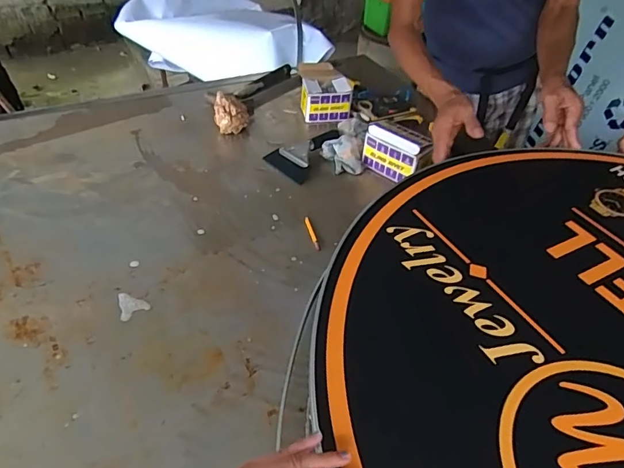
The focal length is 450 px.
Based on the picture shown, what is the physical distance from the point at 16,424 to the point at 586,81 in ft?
6.556

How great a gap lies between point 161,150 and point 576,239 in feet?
2.729

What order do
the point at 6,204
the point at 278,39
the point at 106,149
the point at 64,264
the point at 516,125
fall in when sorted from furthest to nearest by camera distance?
the point at 278,39 > the point at 516,125 > the point at 106,149 > the point at 6,204 > the point at 64,264

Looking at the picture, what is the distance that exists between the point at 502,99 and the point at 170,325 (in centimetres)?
104.8

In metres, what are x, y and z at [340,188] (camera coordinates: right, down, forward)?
(0.059, -0.095, 0.954)

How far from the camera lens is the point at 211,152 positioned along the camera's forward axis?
3.345ft

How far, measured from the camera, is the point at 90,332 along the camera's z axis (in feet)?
2.177

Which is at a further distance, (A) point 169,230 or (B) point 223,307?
(A) point 169,230

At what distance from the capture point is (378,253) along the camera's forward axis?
0.597m

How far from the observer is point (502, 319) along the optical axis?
1.709ft

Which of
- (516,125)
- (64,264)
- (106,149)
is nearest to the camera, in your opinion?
(64,264)

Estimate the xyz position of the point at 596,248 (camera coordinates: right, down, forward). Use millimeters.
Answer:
(392, 19, 626)

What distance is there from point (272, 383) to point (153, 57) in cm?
149.1

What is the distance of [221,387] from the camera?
24.01 inches

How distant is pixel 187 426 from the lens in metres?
0.570

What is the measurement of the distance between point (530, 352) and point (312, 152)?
66.3 cm

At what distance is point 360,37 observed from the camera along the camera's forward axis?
8.312ft

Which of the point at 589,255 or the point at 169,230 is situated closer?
the point at 589,255

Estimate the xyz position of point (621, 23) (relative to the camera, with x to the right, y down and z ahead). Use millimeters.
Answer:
(1109, -752, 1622)

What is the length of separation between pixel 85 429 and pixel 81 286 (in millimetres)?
246

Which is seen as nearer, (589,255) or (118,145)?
(589,255)

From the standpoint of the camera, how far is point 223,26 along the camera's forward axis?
63.96 inches

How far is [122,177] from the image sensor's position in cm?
94.8
